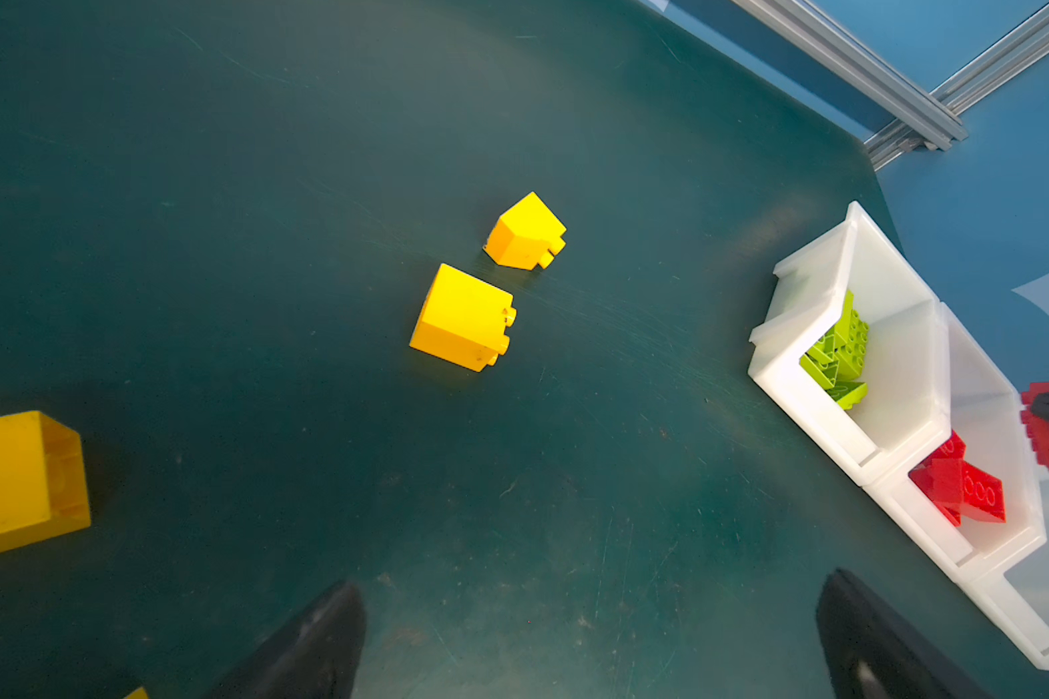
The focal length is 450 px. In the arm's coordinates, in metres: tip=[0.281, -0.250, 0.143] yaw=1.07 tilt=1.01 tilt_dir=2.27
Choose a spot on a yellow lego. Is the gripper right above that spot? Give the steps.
Yellow lego: pixel (468, 311)
Where the gripper would land: (427, 583)
Error right in the picture ≈ -0.004 m
Error up in the picture ≈ 0.109 m
Picture right, in the arm's axes = (cos(yaw), sin(yaw)) = (cos(1.07), sin(1.07)) = (0.480, 0.877)
Picture up, in the arm's axes = (-sin(yaw), cos(yaw)) = (-0.877, 0.480)
Move = error right · picture right + error up · picture up = -0.004 · (0.480, 0.877) + 0.109 · (-0.877, 0.480) = (-0.098, 0.049) m
Target = tip + move = (0.281, -0.250) + (-0.098, 0.049) = (0.183, -0.201) m
Length of the move = √((-0.098)² + 0.049²) = 0.110 m
Lined up (within 0.02 m)? 0.110 ≥ 0.02, so no
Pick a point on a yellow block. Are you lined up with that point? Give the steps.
Yellow block: pixel (526, 241)
Where the gripper would land: (427, 583)
Error right in the picture ≈ 0.023 m
Error up in the picture ≈ 0.160 m
Picture right, in the arm's axes = (cos(yaw), sin(yaw)) = (cos(1.07), sin(1.07)) = (0.480, 0.877)
Picture up, in the arm's axes = (-sin(yaw), cos(yaw)) = (-0.877, 0.480)
Move = error right · picture right + error up · picture up = 0.023 · (0.480, 0.877) + 0.160 · (-0.877, 0.480) = (-0.129, 0.097) m
Target = tip + move = (0.281, -0.250) + (-0.129, 0.097) = (0.152, -0.153) m
Length of the move = √((-0.129)² + 0.097²) = 0.161 m
Lined up (within 0.02 m)? 0.161 ≥ 0.02, so no
